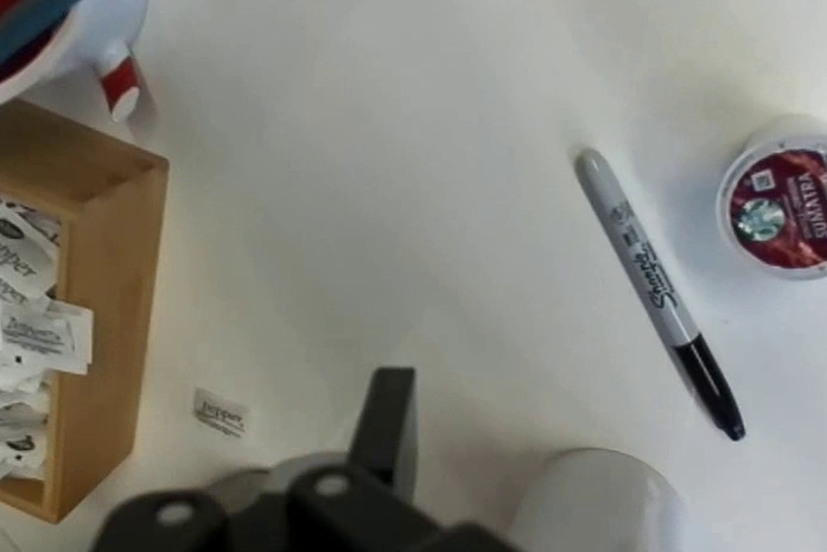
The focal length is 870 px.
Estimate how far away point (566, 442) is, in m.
0.394
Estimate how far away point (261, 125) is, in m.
0.366
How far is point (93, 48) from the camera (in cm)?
33.3
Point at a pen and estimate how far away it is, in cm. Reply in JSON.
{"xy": [680, 332], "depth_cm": 34.2}
